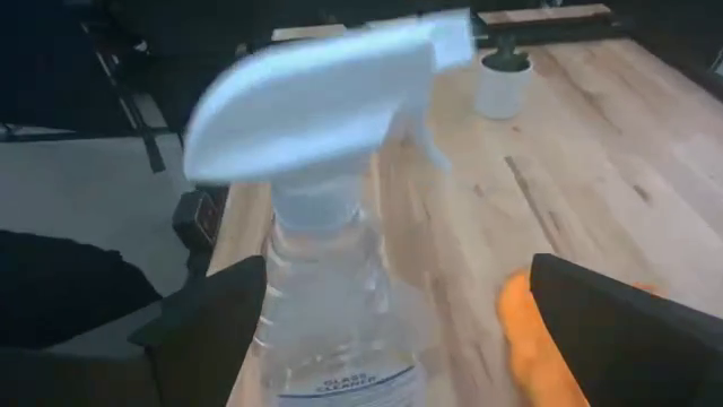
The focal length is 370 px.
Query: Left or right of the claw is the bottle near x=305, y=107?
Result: left
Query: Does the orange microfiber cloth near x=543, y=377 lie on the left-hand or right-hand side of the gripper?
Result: right
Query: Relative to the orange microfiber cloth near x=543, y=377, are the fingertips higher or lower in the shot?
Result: higher
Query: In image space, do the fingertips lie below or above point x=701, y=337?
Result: above
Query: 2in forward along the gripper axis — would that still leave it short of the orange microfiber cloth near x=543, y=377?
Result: yes
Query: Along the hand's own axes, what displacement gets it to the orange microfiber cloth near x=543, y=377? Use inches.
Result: 4.9in right, 6.4in down and 4.6in forward
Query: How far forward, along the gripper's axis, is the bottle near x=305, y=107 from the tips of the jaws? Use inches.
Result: 0.7in
